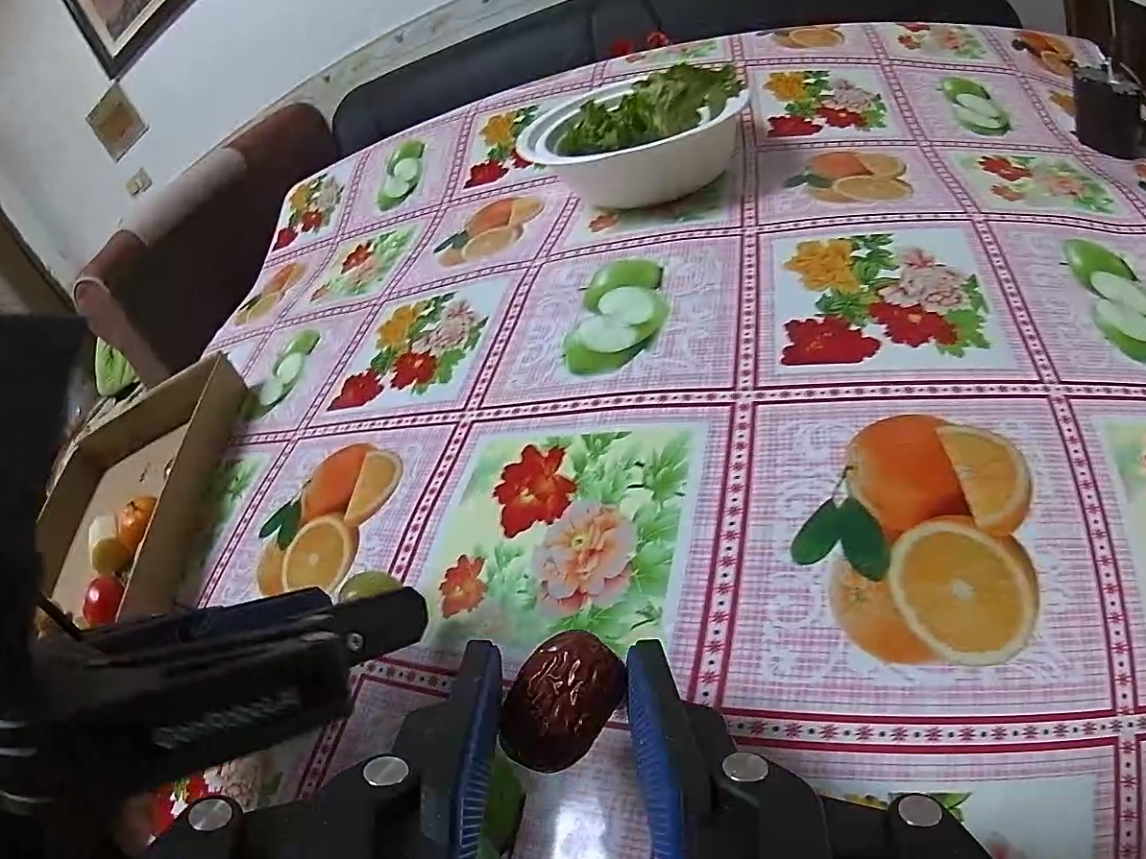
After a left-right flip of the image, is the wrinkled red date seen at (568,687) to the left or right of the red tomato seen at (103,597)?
left
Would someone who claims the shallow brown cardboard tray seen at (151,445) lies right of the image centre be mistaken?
yes
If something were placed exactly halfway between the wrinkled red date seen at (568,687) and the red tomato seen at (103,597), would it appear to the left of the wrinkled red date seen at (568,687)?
yes
